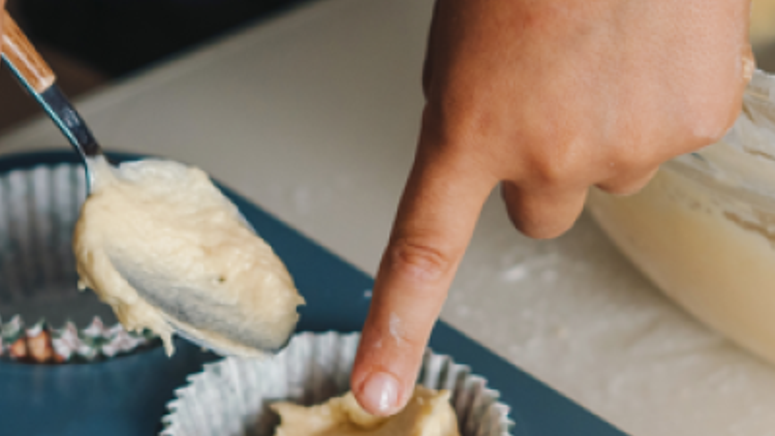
Distance of the metal spoon at x=144, y=278 from the lens?
Answer:
~39.6 centimeters.
